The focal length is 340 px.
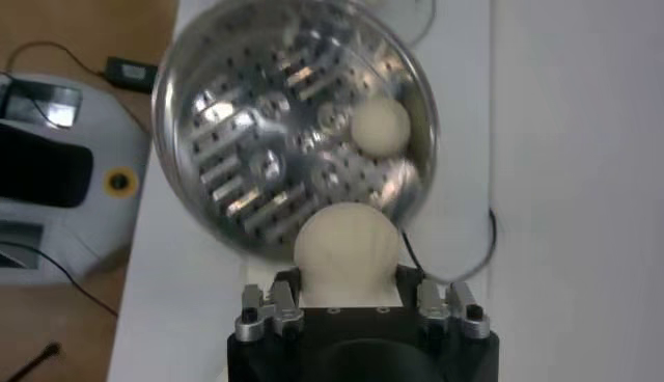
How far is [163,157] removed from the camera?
0.31 metres

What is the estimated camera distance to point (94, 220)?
0.93 meters

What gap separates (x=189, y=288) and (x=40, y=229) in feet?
2.27

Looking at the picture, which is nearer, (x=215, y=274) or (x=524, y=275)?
(x=215, y=274)

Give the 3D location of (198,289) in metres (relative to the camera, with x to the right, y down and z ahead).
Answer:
(-0.201, 0.135, 0.502)

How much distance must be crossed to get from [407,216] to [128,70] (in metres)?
1.22

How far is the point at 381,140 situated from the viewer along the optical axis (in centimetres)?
39.8

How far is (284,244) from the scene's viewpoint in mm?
396

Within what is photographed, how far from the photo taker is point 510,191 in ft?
2.12

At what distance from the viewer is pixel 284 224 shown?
40.0cm

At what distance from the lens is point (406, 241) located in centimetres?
58.7

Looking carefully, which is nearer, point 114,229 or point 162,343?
point 162,343

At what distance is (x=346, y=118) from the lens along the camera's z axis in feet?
1.43

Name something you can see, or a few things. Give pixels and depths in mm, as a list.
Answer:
- steamer (249,135): 403 mm

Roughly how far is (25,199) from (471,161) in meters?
1.03

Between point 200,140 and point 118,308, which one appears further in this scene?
point 118,308

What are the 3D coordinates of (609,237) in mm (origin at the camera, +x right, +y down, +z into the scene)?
(560, 81, 689)

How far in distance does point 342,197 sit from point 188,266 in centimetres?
26.1
